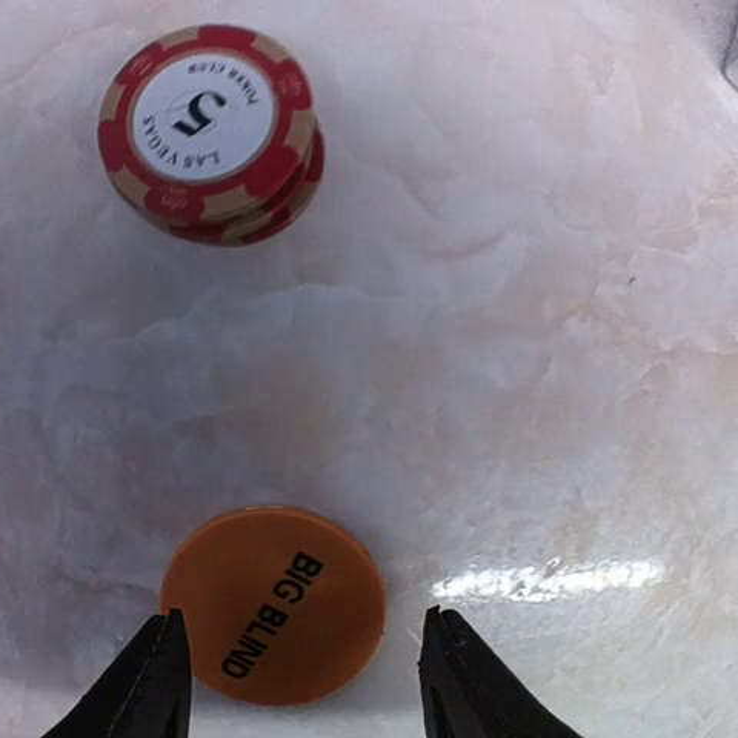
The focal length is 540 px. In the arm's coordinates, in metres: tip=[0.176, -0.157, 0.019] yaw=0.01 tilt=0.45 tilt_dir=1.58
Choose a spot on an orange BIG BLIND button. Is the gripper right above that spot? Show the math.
Orange BIG BLIND button: at (275, 591)
Going straight down, the gripper lands at: (303, 633)
Gap right in the picture ≈ -0.005 m
Gap up in the picture ≈ 0.009 m
Picture right, in the arm's axes = (cos(yaw), sin(yaw)) = (cos(0.01), sin(0.01)) = (1.000, 0.010)
Picture up, in the arm's axes = (-sin(yaw), cos(yaw)) = (-0.010, 1.000)
Move = gap right · picture right + gap up · picture up = -0.005 · (1.000, 0.010) + 0.009 · (-0.010, 1.000) = (-0.005, 0.009) m
Target = tip + move = (0.176, -0.157) + (-0.005, 0.009) = (0.171, -0.148) m
Length of the move = √((-0.005)² + 0.009²) = 0.010 m
Lined up (within 0.02 m)? 0.010 < 0.02, so yes
